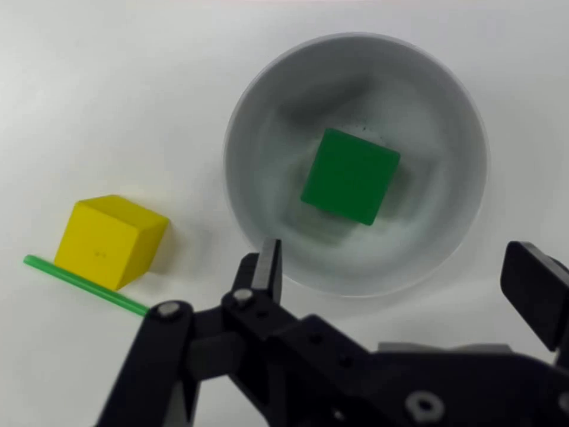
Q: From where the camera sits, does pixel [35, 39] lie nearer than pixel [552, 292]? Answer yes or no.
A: no
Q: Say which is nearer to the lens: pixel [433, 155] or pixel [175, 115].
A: pixel [433, 155]
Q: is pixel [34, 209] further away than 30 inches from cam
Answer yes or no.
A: no
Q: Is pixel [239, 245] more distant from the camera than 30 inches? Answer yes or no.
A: no
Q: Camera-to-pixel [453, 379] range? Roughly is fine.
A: 3 inches
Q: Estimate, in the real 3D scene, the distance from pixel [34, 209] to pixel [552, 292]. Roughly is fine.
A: 14 inches
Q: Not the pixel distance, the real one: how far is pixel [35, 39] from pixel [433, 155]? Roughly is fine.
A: 12 inches
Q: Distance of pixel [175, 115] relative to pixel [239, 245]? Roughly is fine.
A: 4 inches
